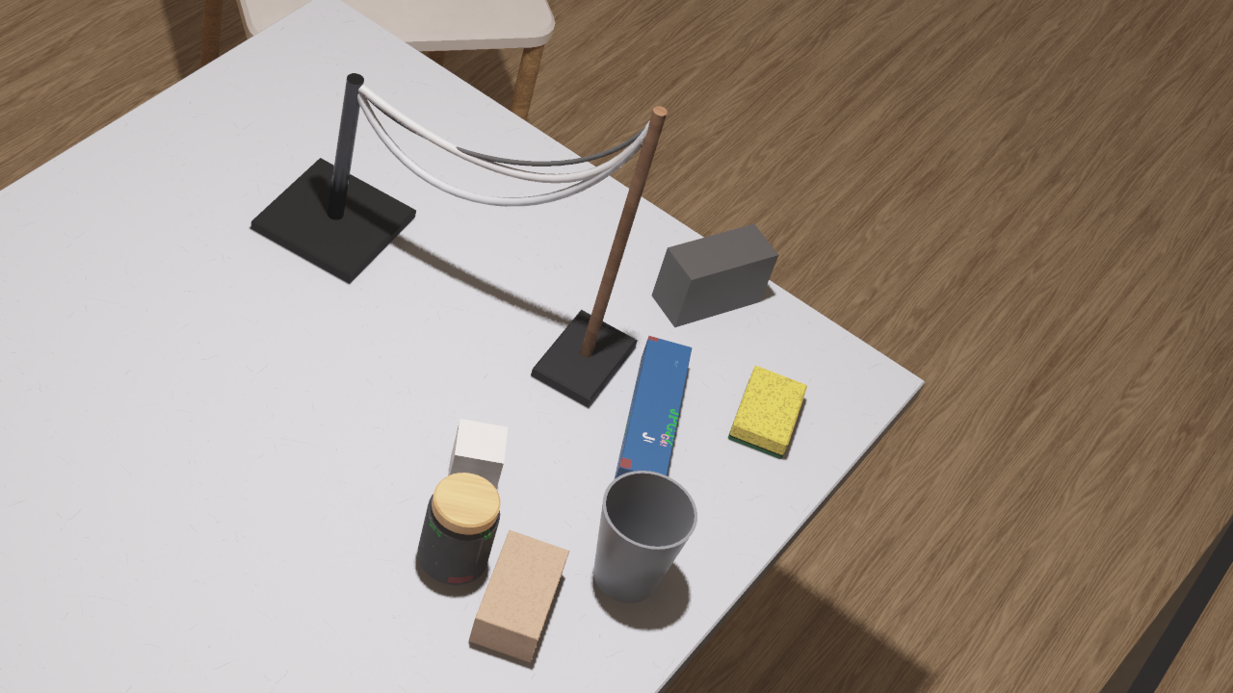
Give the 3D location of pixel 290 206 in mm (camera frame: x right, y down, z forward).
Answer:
(-347, -149, 2033)

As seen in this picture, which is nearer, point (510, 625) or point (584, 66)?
point (510, 625)

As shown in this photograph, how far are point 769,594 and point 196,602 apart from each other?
117.3cm

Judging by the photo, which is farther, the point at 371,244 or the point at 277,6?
the point at 277,6

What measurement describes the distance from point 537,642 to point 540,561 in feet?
0.281

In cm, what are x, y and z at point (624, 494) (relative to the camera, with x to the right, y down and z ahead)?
(0.8, 13.8, 178.5)

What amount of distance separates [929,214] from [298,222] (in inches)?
62.44

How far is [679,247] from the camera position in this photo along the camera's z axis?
6.661 feet

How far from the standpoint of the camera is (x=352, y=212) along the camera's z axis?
2047 millimetres

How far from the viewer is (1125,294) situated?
10.841ft

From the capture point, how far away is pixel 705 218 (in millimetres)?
3203

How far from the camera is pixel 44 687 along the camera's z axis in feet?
5.304

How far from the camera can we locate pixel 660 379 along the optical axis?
6.401ft

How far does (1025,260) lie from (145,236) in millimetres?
1786

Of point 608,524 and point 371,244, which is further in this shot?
point 371,244

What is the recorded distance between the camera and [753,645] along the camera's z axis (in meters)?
2.645

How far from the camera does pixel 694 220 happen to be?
10.477 ft
